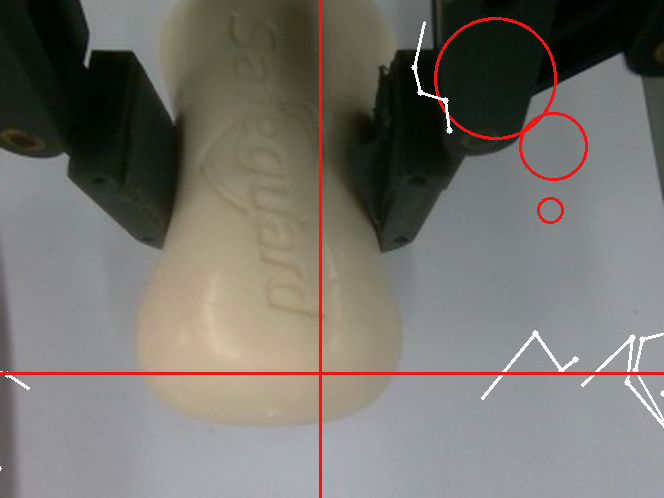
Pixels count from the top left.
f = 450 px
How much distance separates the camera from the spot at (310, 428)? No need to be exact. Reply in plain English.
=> It's roughly 0.13 metres from the lens.
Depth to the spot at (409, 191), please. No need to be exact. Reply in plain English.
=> I'd say 0.07 metres.
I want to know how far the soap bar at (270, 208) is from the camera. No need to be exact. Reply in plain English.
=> Roughly 0.08 metres from the viewpoint.
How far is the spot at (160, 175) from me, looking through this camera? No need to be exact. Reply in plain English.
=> Approximately 0.08 metres.
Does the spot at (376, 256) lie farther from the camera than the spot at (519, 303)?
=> No.
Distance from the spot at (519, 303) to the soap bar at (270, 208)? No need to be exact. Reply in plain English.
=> Around 0.09 metres, point to point.
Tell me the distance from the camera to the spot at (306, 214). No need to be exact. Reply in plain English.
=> Roughly 0.08 metres.
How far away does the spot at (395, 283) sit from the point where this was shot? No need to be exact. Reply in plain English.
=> It's about 0.13 metres away.
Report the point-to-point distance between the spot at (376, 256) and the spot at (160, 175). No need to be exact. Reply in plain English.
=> About 0.04 metres apart.
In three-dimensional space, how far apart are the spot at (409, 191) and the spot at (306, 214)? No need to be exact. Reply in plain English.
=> roughly 0.02 metres
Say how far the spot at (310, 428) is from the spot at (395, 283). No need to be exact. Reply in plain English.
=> roughly 0.05 metres
